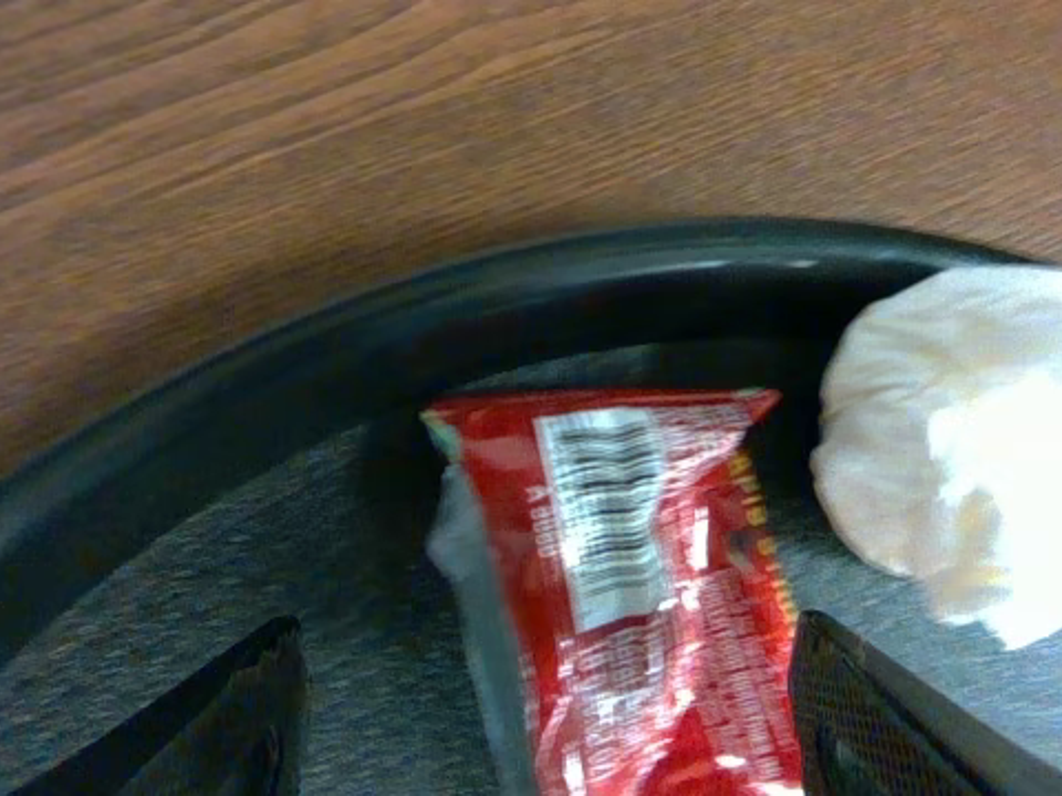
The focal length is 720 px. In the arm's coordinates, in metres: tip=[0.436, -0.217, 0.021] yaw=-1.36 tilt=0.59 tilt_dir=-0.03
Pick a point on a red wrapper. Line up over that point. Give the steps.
Red wrapper: at (605, 476)
Going straight down, the gripper lands at: (543, 643)
Error right in the image ≈ 0.009 m
Error up in the image ≈ 0.024 m
Image right, in the arm's axes = (cos(yaw), sin(yaw)) = (cos(-1.36), sin(-1.36)) = (0.209, -0.978)
Image up, in the arm's axes = (-sin(yaw), cos(yaw)) = (0.978, 0.209)
Move = error right * image right + error up * image up = 0.009 * (0.209, -0.978) + 0.024 * (0.978, 0.209) = (0.025, -0.004) m
Goal = tip + move = (0.436, -0.217) + (0.025, -0.004) = (0.461, -0.221) m
Length of the move = sqrt(0.025^2 + (-0.004)^2) = 0.025 m
Lined up to begin with (within 0.02 m)? 0.025 >= 0.02, so no
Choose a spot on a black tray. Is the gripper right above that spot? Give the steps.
Black tray: at (266, 465)
Going straight down, the gripper lands at: (543, 643)
Error right in the image ≈ -0.042 m
Error up in the image ≈ 0.024 m
Image right, in the arm's axes = (cos(yaw), sin(yaw)) = (cos(-1.36), sin(-1.36)) = (0.209, -0.978)
Image up, in the arm's axes = (-sin(yaw), cos(yaw)) = (0.978, 0.209)
Move = error right * image right + error up * image up = -0.042 * (0.209, -0.978) + 0.024 * (0.978, 0.209) = (0.015, 0.046) m
Goal = tip + move = (0.436, -0.217) + (0.015, 0.046) = (0.451, -0.171) m
Length of the move = sqrt(0.015^2 + 0.046^2) = 0.048 m
Lined up (within 0.02 m)? 0.048 >= 0.02, so no
